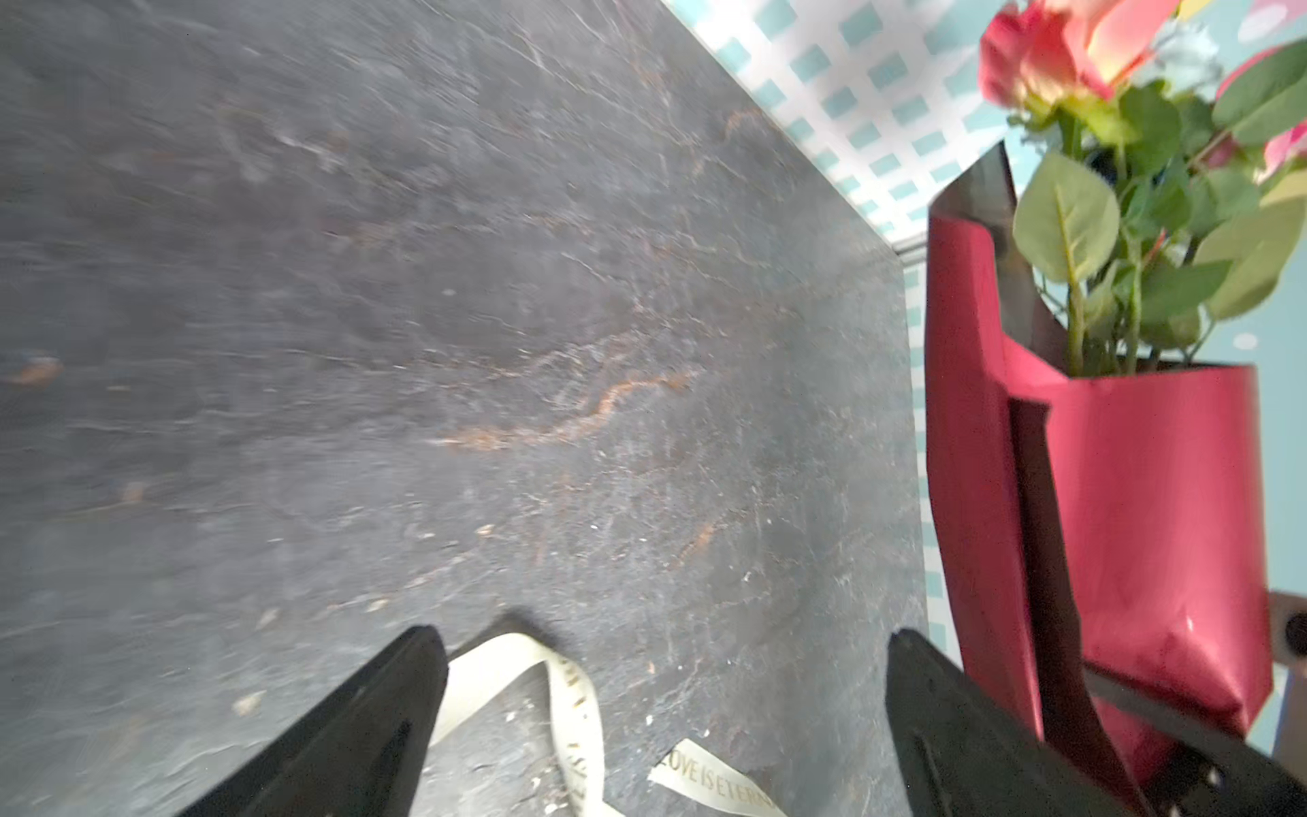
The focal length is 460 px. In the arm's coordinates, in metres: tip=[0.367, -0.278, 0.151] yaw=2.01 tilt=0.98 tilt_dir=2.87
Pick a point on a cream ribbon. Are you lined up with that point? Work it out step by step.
Cream ribbon: at (691, 773)
Spot straight below the gripper: (425, 579)
Error right in the picture: about 0.164 m
Error up in the picture: about -0.122 m
Picture right, in the arm's axes = (cos(yaw), sin(yaw)) = (cos(2.01), sin(2.01)) = (-0.425, 0.905)
Picture up, in the arm's axes = (-sin(yaw), cos(yaw)) = (-0.905, -0.425)
Move = error right * picture right + error up * picture up = 0.164 * (-0.425, 0.905) + (-0.122) * (-0.905, -0.425) = (0.041, 0.200) m
Goal = tip + move = (0.367, -0.278) + (0.041, 0.200) = (0.408, -0.078) m
Length of the move = sqrt(0.041^2 + 0.200^2) = 0.204 m
Lined up (within 0.02 m)? 0.204 >= 0.02, so no
